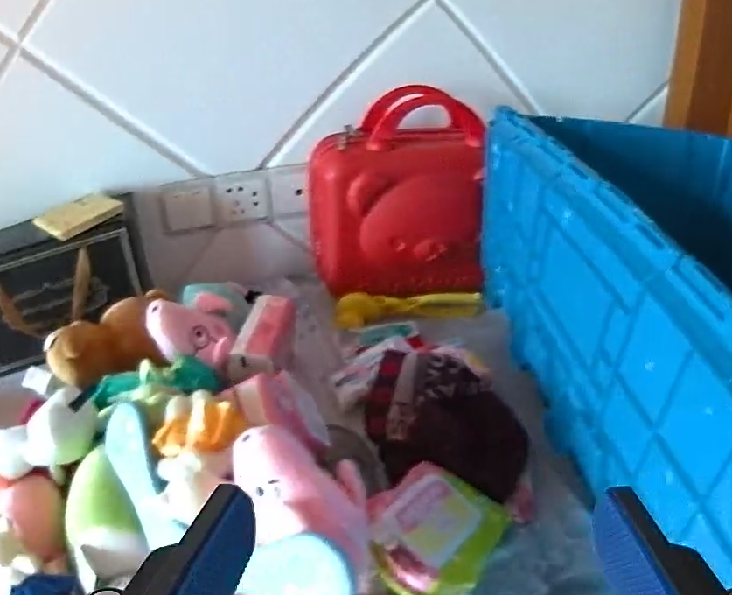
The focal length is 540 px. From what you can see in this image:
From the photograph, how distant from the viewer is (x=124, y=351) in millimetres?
572

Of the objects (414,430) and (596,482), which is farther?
(414,430)

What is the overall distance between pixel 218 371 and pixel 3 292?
0.343m

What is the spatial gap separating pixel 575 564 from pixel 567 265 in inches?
10.52

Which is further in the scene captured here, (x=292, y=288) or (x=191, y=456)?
(x=292, y=288)

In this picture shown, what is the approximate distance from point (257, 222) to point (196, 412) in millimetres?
465

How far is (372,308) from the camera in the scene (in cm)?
71.2

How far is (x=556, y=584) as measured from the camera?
1.310ft

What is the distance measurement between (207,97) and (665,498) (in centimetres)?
70.3

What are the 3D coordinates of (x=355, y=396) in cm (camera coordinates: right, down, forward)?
(-1.2, 10.7, 57.5)

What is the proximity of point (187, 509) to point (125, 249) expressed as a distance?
1.412 feet

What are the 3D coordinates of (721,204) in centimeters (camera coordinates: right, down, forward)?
(49.9, -14.5, 64.1)

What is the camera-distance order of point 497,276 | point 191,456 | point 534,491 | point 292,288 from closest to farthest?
point 191,456
point 534,491
point 497,276
point 292,288

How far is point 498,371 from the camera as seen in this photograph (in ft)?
2.082

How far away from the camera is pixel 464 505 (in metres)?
0.422

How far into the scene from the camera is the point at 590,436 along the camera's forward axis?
37.3 cm

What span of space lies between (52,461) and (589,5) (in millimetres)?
936

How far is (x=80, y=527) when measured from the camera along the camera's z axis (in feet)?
1.147

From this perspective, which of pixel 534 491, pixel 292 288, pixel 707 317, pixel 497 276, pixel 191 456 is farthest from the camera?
pixel 292 288

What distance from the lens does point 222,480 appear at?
1.126 ft

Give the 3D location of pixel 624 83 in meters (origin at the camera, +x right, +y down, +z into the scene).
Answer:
(0.441, -0.387, 0.816)

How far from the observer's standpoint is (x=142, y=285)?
0.700 metres

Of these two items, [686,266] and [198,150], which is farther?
[198,150]
